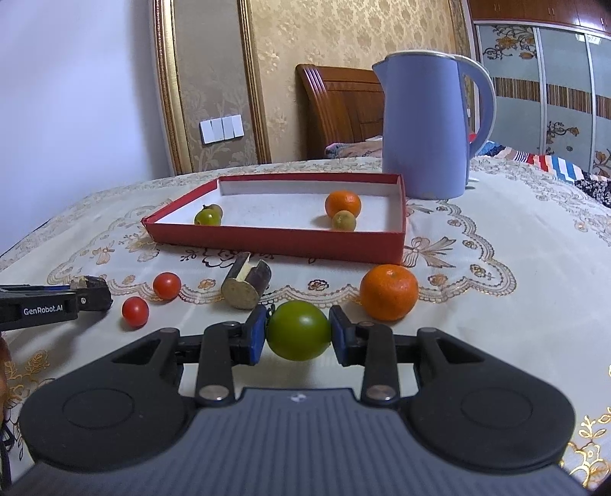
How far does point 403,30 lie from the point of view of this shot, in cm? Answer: 153
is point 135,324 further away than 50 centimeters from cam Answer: No
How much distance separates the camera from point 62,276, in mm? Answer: 306
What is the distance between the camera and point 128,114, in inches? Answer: 35
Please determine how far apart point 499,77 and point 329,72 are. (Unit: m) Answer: 2.79
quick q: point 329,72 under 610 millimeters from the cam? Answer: No
